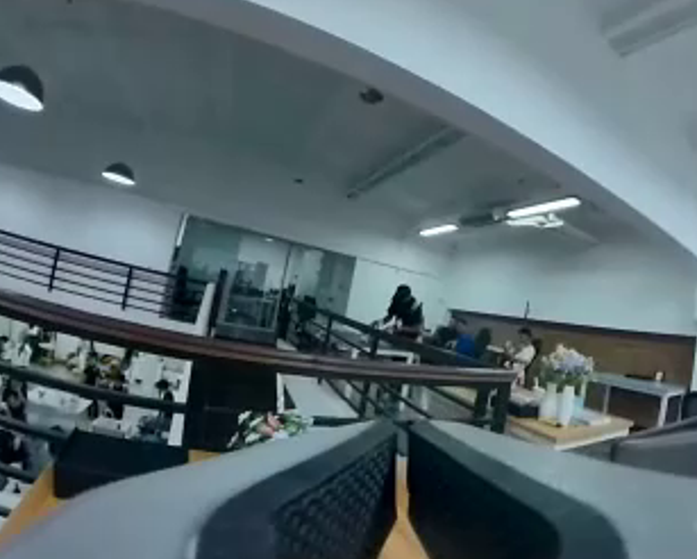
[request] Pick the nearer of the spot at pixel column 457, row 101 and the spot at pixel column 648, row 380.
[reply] The spot at pixel column 457, row 101.
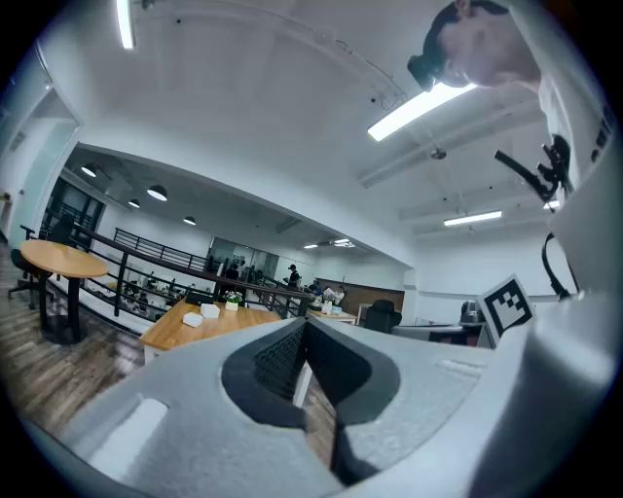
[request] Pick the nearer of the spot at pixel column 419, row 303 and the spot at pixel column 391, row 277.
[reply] The spot at pixel column 419, row 303.
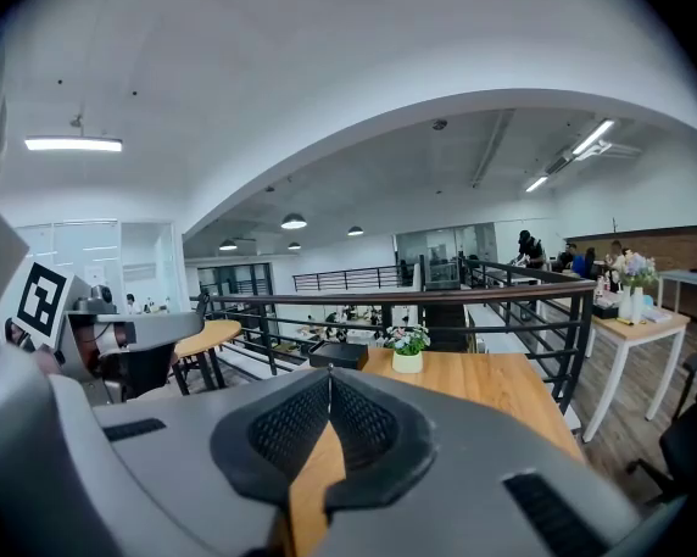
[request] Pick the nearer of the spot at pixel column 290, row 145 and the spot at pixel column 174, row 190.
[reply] The spot at pixel column 290, row 145.
